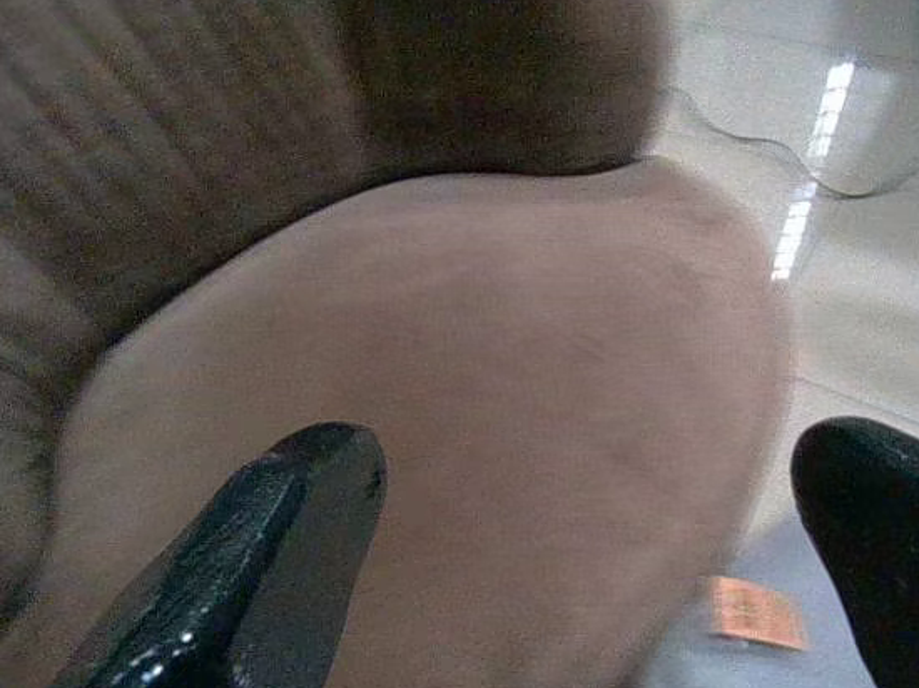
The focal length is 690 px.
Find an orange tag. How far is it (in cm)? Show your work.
Pixel: (752, 610)
Edges: (709, 603), (801, 622)
Apparent size = √((801 − 709)² + (622 − 603)²) = 94 px
True size ≈ 5.9 cm
Depth = focal length × true size ÷ apparent size = 690 × 5.9 ÷ 94 = 43.3 cm
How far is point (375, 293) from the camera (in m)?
0.585
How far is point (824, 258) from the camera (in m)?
1.162
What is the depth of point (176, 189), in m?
0.598
